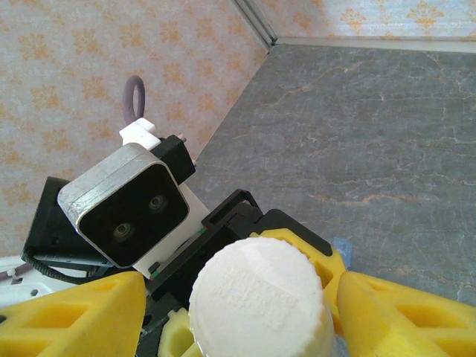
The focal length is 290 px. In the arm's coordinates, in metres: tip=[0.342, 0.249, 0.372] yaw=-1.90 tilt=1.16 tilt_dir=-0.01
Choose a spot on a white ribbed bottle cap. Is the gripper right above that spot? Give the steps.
White ribbed bottle cap: pixel (258, 305)
Going straight down, the gripper lands at: (242, 285)
Error right in the picture ≈ 0.009 m
Error up in the picture ≈ -0.007 m
Picture right, in the arm's axes = (cos(yaw), sin(yaw)) = (cos(-1.90), sin(-1.90)) = (-0.323, -0.946)
Picture up, in the arm's axes = (-sin(yaw), cos(yaw)) = (0.946, -0.323)
Move = error right × picture right + error up × picture up = 0.009 × (-0.323, -0.946) + (-0.007) × (0.946, -0.323) = (-0.010, -0.006) m
New position = tip + move = (0.342, 0.249) + (-0.010, -0.006) = (0.332, 0.243) m
Length of the move = √((-0.010)² + (-0.006)²) = 0.012 m
Lined up (within 0.02 m)? 0.012 < 0.02, so yes
